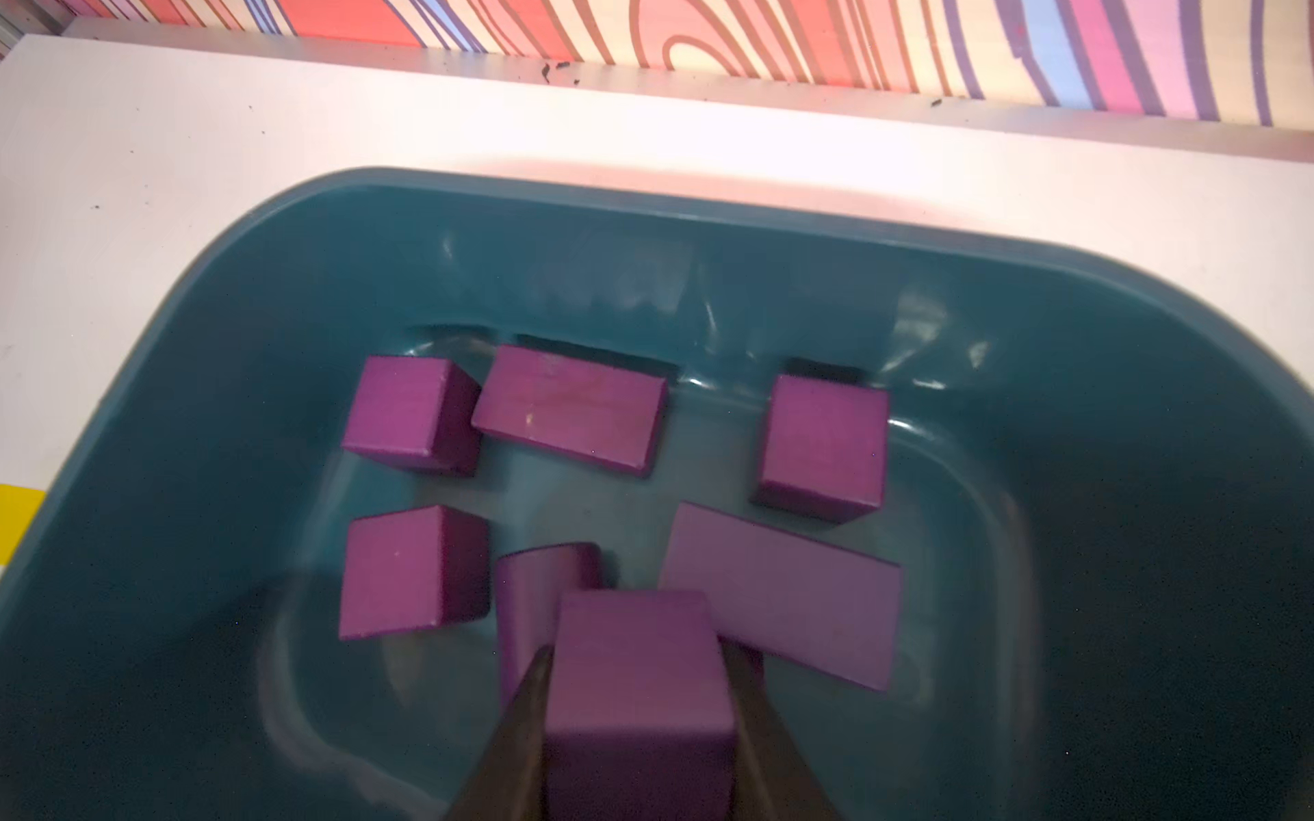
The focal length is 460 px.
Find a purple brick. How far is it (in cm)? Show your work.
Location: (640, 713)
Opposite edges: (547, 706), (731, 706)
Apparent span = 731 - 547 = 184 px
Actual span ~ 3.0 cm
Depth = focal length * actual span / apparent span = 460 * 3.0 / 184 = 7.5 cm
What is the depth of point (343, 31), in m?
0.279
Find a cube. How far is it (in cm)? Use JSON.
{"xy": [408, 423], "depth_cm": 14.0}
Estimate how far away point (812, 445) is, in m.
0.119
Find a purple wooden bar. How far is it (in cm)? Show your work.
Location: (801, 596)
Opposite edges: (664, 561), (895, 629)
Apparent span = sqrt((895 - 664)**2 + (629 - 561)**2) = 241 px
Actual span ~ 6.1 cm
Depth = focal length * actual span / apparent span = 460 * 6.1 / 241 = 11.6 cm
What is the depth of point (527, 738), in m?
0.069
